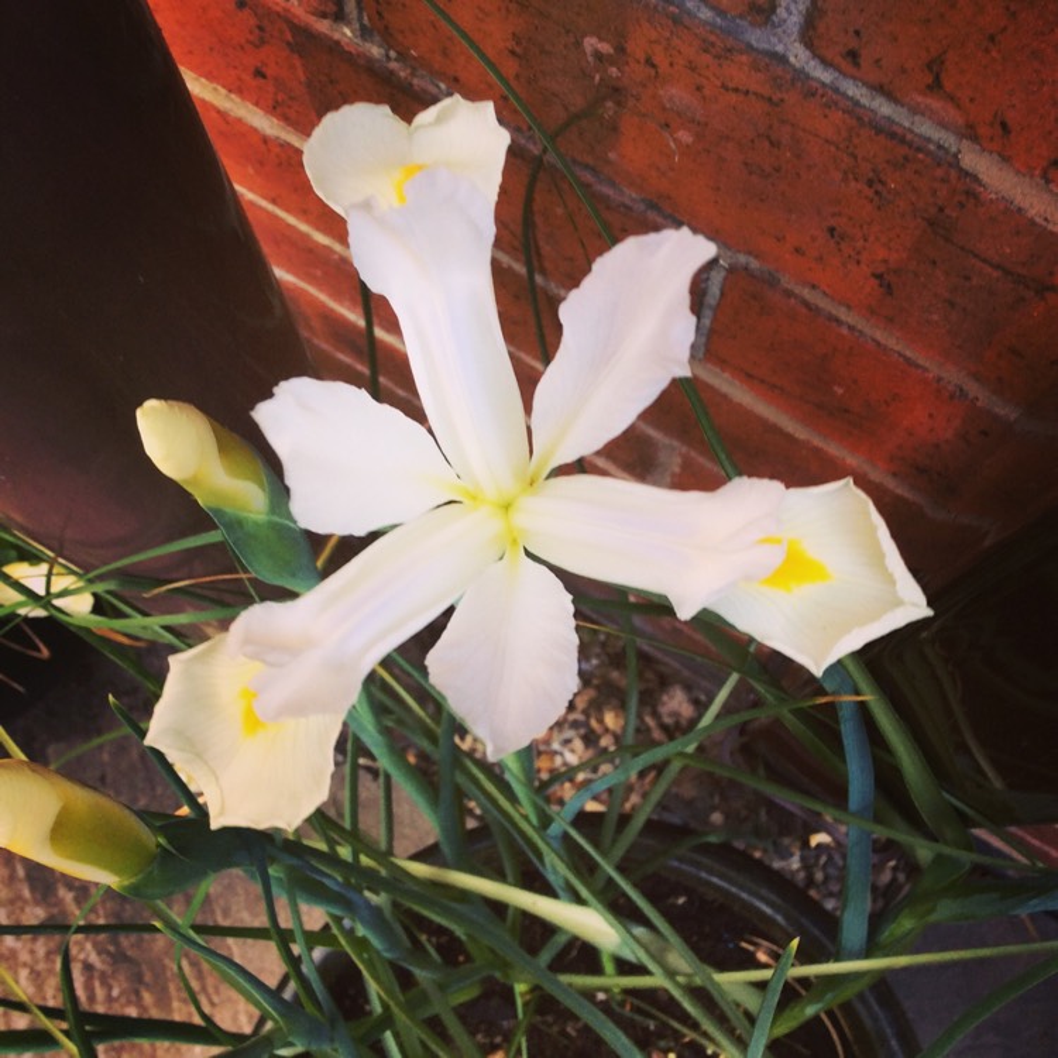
> how wide the white iris bloom with yellow spot @ (493, 493) is?
(a) 4.4 centimeters
(b) 9.6 centimeters
(b)
> Give me the depth of the white petal @ (450, 322).
(a) 21.0 centimeters
(b) 31.6 centimeters
(a)
> How far are the white iris bloom with yellow spot @ (493, 493) and the pale yellow flower bud @ (202, 456) from each other?
(a) 7.6 centimeters
(b) 4.0 centimeters
(b)
